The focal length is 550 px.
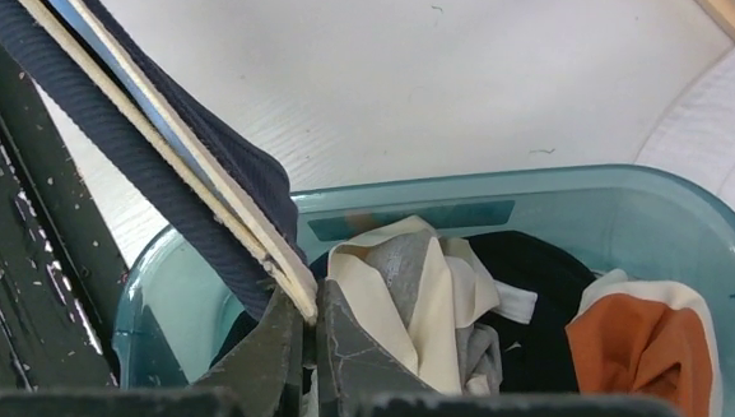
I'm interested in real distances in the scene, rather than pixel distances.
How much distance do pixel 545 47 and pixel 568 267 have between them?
0.175 metres

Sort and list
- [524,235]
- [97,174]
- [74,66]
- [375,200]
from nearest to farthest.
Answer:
[74,66] → [375,200] → [524,235] → [97,174]

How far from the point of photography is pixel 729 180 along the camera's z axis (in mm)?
378

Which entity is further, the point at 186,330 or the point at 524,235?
the point at 186,330

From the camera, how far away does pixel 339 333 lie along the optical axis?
0.331 ft

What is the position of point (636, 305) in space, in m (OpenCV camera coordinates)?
(0.140, 0.051, 0.299)

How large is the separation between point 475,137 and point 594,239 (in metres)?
0.111

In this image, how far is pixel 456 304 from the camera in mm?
287

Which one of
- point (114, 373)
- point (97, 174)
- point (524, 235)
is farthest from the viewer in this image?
point (97, 174)

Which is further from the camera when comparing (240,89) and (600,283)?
(240,89)

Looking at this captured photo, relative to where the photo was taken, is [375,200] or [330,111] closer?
[375,200]

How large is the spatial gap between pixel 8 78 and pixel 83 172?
12.5 centimetres

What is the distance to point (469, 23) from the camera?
0.432m

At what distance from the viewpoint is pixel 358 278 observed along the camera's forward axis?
0.286 m

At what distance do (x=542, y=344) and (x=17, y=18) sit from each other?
11.45 inches

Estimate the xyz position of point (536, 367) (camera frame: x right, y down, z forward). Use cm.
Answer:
(9.2, 8.7, 30.6)

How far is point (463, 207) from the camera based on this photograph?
328mm

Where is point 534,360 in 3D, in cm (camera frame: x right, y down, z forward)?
(9.1, 8.4, 30.9)

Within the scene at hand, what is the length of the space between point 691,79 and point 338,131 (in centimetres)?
25.5

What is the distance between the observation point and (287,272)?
12.0 cm

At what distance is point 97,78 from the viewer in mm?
102

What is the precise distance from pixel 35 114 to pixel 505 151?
38.6 centimetres

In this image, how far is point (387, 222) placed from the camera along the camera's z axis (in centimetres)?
34.4
